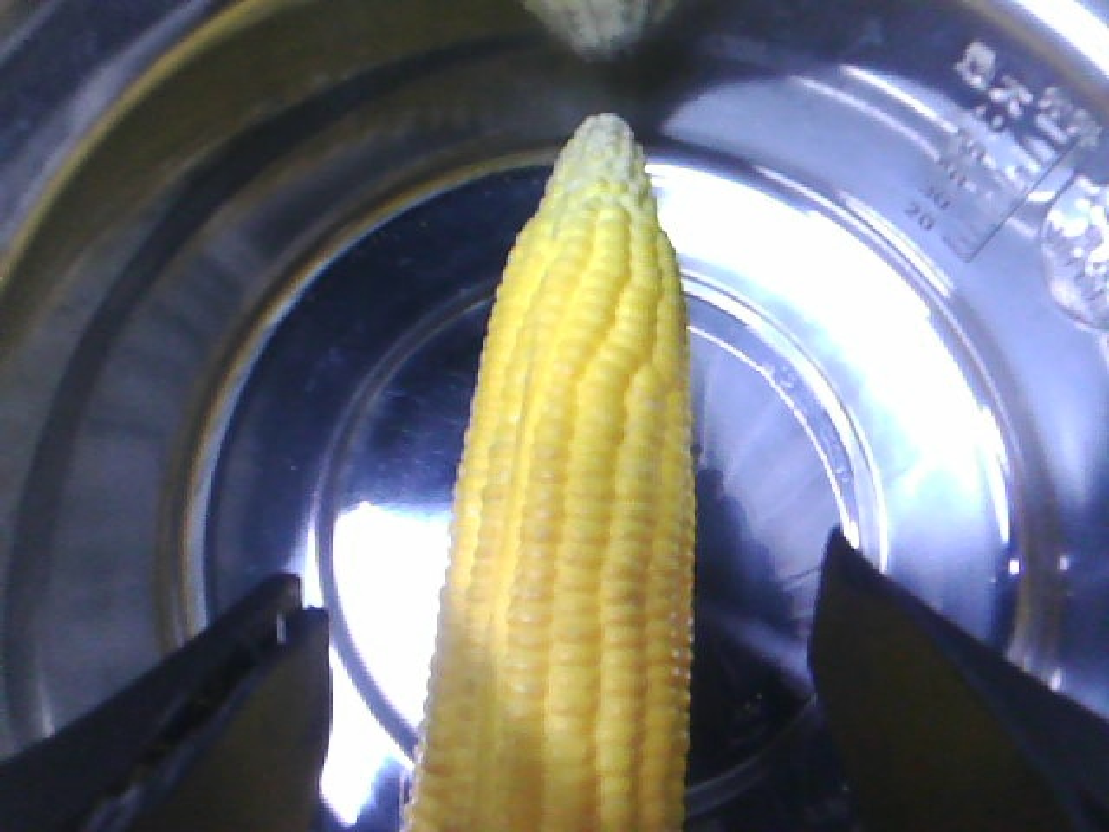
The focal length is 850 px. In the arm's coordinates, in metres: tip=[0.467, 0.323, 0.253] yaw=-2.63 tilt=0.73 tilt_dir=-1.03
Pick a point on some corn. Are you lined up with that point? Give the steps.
Corn: at (572, 538)
Going straight down, the gripper lands at: (575, 647)
Gap right in the picture ≈ 0.000 m
Gap up in the picture ≈ 0.018 m
Picture right, in the arm's axes = (cos(yaw), sin(yaw)) = (cos(-2.63), sin(-2.63)) = (-0.872, -0.490)
Picture up, in the arm's axes = (-sin(yaw), cos(yaw)) = (0.490, -0.872)
Move = gap right × picture right + gap up × picture up = 0.000 × (-0.872, -0.490) + 0.018 × (0.490, -0.872) = (0.009, -0.016) m
New position = tip + move = (0.467, 0.323) + (0.009, -0.016) = (0.476, 0.307) m
Length of the move = √(0.009² + (-0.016)²) = 0.018 m
Lined up (within 0.02 m)? 0.018 < 0.02, so yes
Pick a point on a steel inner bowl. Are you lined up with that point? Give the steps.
Steel inner bowl: at (175, 347)
Going straight down, the gripper lands at: (575, 647)
Gap right in the picture ≈ -0.083 m
Gap up in the picture ≈ 0.064 m
Picture right, in the arm's axes = (cos(yaw), sin(yaw)) = (cos(-2.63), sin(-2.63)) = (-0.872, -0.490)
Picture up, in the arm's axes = (-sin(yaw), cos(yaw)) = (0.490, -0.872)
Move = gap right × picture right + gap up × picture up = -0.083 × (-0.872, -0.490) + 0.064 × (0.490, -0.872) = (0.104, -0.015) m
New position = tip + move = (0.467, 0.323) + (0.104, -0.015) = (0.571, 0.308) m
Length of the move = √(0.104² + (-0.015)²) = 0.105 m
Lined up (within 0.02 m)? 0.105 ≥ 0.02, so no
